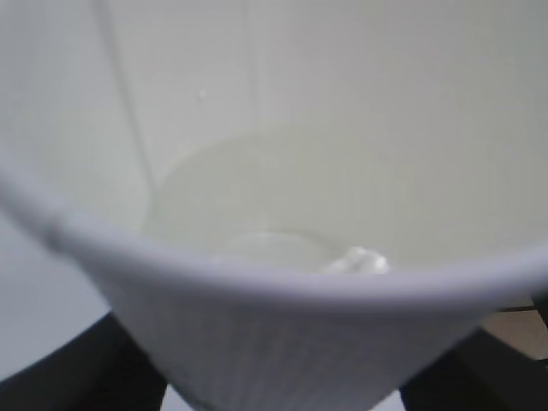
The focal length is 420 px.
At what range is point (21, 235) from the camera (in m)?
0.370

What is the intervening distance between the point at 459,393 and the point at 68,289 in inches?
12.82

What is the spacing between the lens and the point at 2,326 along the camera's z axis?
0.307 meters

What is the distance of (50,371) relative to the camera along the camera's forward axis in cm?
7.3

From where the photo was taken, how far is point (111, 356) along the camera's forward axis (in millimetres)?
77

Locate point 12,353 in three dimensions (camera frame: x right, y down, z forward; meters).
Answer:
(-0.181, 0.112, 0.293)

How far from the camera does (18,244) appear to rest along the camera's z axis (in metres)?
0.363

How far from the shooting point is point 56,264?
34.9 cm

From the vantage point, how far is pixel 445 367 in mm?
79

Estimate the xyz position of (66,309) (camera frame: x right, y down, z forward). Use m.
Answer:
(-0.156, 0.089, 0.319)

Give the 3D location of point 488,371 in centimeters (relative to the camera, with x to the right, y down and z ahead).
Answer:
(3.6, 3.0, 7.1)

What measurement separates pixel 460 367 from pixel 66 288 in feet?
1.072

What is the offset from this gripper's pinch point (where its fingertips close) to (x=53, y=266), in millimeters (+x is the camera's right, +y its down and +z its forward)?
(-183, 30, 227)

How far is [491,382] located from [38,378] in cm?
7.4

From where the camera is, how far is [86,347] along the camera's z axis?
0.081m

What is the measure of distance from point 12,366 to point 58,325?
0.036 metres

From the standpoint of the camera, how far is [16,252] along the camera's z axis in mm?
357
